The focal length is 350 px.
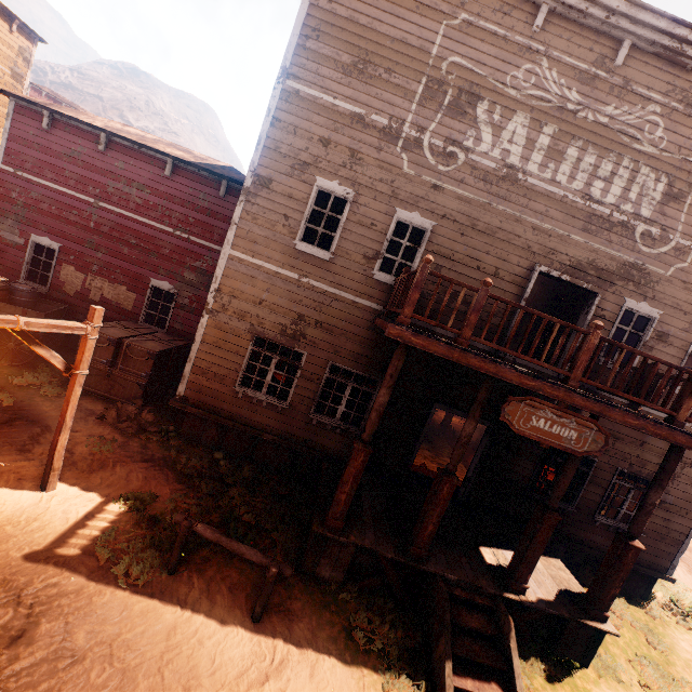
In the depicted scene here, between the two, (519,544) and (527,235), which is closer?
(519,544)

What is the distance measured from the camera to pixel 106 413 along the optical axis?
8297 mm

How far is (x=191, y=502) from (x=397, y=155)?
8.78 meters

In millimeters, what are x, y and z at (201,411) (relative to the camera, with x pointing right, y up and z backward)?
(-3654, -1656, -8758)

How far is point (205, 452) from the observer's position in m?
8.92

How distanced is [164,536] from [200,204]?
9.36 metres

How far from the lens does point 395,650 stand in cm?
542

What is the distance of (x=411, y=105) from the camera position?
7.90 metres

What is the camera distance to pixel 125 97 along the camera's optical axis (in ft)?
232

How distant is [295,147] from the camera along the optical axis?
26.3 ft

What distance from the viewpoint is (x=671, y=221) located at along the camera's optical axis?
8227mm

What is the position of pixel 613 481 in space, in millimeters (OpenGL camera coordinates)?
(6991, -3545, -9039)

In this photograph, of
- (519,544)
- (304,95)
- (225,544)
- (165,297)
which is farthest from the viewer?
(165,297)

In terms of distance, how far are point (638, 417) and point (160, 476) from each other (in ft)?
29.5

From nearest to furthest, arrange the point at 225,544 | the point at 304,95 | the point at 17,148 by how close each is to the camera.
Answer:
the point at 225,544, the point at 304,95, the point at 17,148

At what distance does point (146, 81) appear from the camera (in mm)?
77625

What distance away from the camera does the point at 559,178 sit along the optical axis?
8.10 metres

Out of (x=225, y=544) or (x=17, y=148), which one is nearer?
(x=225, y=544)

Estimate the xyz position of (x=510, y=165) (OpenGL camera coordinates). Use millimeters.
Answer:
(3846, 4199, -8070)

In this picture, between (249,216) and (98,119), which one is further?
(98,119)

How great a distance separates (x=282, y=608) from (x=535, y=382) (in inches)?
211

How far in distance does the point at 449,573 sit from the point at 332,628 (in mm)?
2234

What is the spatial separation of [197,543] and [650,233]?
1184cm
